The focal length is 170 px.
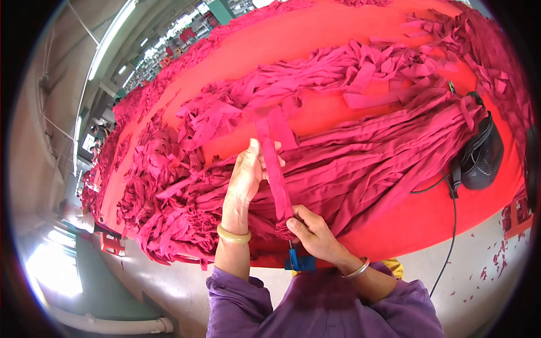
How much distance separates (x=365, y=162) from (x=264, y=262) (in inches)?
12.52

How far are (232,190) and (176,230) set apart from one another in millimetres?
317

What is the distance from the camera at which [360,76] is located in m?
0.432

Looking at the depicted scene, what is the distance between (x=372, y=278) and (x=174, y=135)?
3.064 ft

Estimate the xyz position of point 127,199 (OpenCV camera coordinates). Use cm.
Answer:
(-80.8, 16.9, 68.0)

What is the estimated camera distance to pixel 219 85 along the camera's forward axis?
0.711 metres

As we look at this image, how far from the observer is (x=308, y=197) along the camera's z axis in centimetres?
36.0

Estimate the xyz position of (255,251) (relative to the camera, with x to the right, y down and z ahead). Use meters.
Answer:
(-0.047, 0.196, 0.375)

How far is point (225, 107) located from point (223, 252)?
48.8 centimetres

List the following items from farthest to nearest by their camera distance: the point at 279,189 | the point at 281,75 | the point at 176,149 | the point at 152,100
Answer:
1. the point at 152,100
2. the point at 176,149
3. the point at 281,75
4. the point at 279,189

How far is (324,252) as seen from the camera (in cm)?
24.7

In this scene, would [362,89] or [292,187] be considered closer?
[292,187]

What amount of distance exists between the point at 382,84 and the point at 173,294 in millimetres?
2340

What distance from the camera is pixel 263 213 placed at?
38.3 centimetres

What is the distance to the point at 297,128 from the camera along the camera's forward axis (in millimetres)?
487

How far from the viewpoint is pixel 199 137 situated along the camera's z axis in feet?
1.962

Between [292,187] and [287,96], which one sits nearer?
[292,187]

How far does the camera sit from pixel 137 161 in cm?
86.8

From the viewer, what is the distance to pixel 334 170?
346 millimetres

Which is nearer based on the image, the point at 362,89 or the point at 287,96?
the point at 362,89

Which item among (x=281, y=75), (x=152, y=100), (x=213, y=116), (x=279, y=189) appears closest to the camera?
(x=279, y=189)

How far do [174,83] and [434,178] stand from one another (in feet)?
6.275

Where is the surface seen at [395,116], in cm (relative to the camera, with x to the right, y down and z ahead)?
(28.0, -12.0, 31.9)
